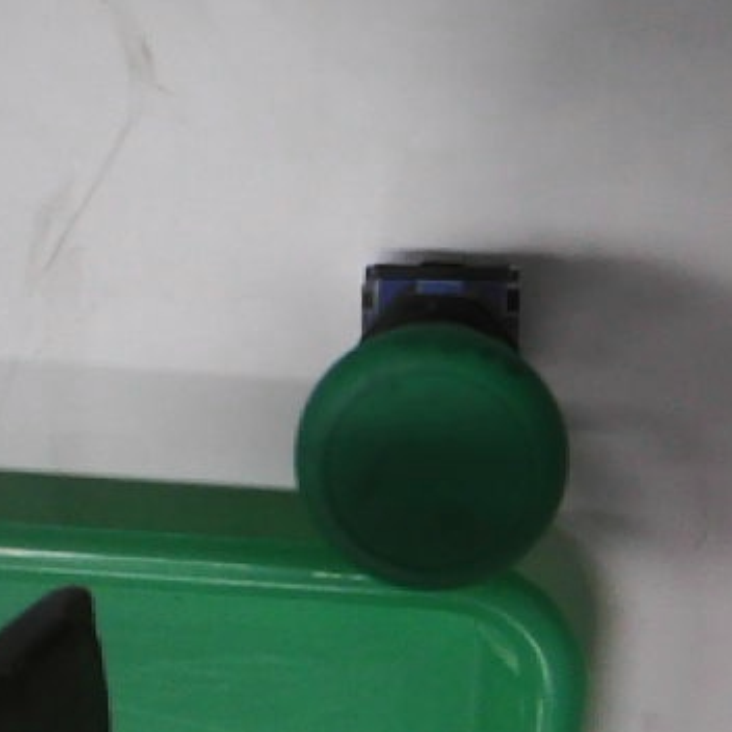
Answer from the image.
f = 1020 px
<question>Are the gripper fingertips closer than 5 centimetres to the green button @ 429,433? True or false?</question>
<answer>true</answer>
